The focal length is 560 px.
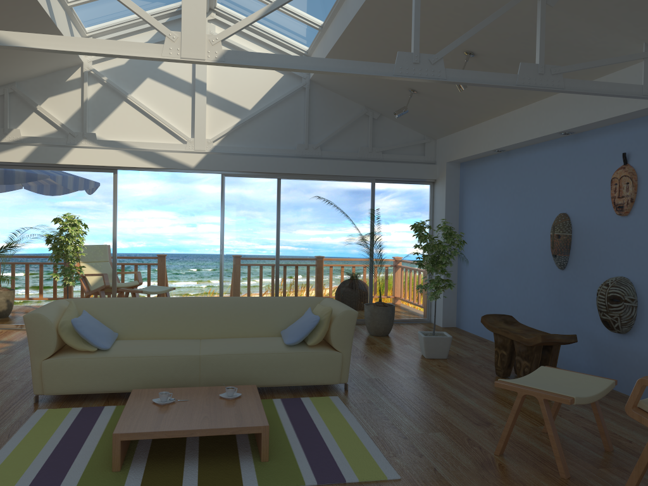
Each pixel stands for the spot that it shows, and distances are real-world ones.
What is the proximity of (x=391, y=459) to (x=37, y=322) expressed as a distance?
260 cm

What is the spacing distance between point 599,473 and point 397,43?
13.2 ft

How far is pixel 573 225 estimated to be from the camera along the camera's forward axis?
17.0 feet

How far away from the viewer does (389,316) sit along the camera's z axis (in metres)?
6.72

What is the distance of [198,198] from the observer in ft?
44.6

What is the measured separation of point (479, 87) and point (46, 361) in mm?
4560

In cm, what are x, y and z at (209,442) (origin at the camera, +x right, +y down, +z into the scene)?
(-67, 117, 329)

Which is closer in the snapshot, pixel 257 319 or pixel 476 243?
pixel 257 319

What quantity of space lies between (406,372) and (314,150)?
11.4 feet

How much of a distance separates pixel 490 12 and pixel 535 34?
39 cm

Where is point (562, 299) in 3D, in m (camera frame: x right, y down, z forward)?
(2.26, 0.53, 5.32)

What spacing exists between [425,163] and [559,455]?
536 centimetres

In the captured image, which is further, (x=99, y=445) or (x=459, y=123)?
(x=459, y=123)

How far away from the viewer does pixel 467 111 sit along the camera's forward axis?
6336 millimetres

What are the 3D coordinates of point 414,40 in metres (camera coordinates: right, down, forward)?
(0.57, -1.27, 3.54)

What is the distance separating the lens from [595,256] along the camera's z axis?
4.88 metres

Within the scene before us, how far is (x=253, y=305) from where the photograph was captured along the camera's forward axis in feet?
16.2

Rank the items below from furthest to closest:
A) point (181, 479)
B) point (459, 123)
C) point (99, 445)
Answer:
point (459, 123) > point (99, 445) > point (181, 479)

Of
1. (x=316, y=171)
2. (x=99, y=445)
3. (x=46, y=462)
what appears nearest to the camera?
(x=46, y=462)

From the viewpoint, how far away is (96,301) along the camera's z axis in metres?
4.72

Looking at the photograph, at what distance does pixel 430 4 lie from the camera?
4.48m

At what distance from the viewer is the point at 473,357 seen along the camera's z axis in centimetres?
574
